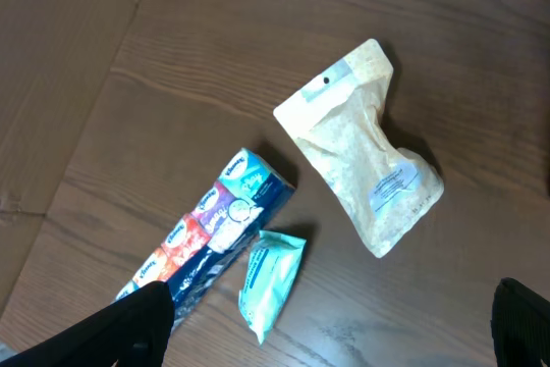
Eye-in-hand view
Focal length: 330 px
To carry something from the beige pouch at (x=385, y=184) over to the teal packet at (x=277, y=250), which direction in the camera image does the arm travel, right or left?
left

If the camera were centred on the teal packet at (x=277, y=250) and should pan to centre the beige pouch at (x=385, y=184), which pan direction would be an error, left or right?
left

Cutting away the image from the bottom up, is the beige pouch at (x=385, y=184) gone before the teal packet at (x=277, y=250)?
no

